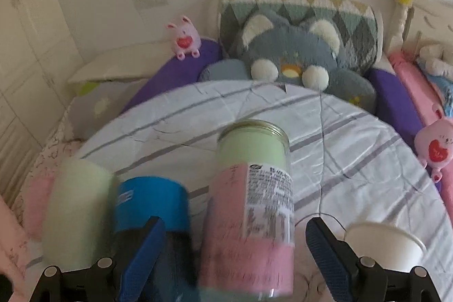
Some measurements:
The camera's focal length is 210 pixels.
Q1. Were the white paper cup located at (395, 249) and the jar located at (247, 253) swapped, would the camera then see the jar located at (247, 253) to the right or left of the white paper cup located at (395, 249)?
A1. Right

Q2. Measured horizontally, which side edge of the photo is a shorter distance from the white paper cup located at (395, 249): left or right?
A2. Right

